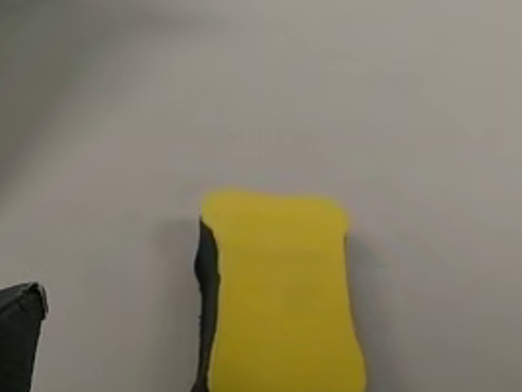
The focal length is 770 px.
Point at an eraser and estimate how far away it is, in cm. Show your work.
Location: (280, 379)
Endpoints: (202, 323), (353, 331)
Size in pixels = sqrt((353 - 202)^2 + (331 - 323)^2) = 151 px
True size ≈ 3.3 cm
Distance = focal length * true size / size in pixels = 770 * 3.3 / 151 = 16.8 cm
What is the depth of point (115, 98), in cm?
26.3
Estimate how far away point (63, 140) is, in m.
0.240
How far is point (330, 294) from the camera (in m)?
0.173
